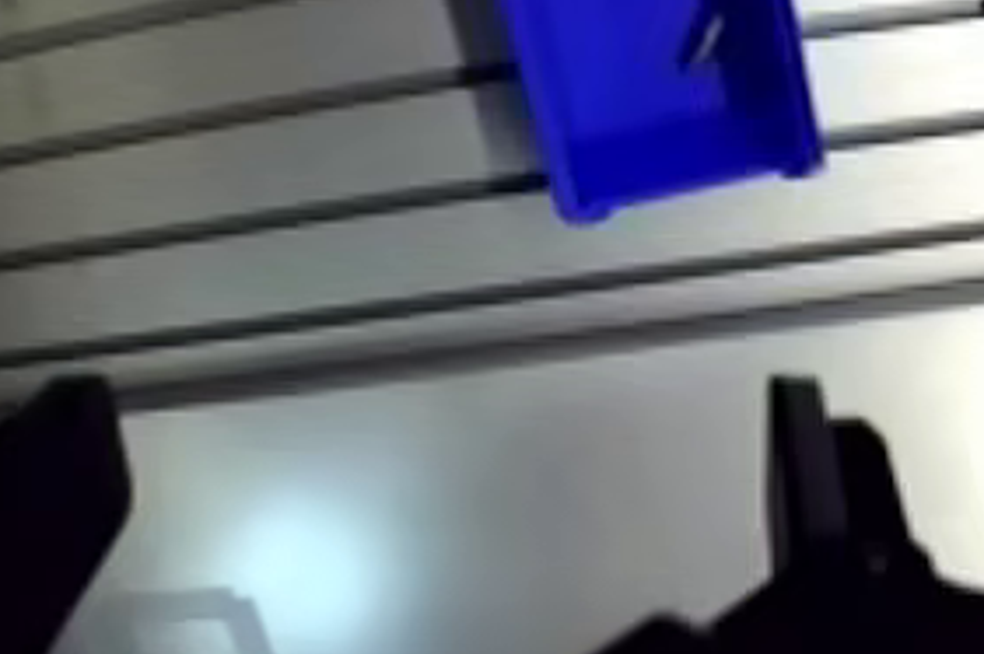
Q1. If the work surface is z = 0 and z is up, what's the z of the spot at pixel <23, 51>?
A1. about 0.0 cm

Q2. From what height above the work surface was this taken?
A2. about 54.7 cm

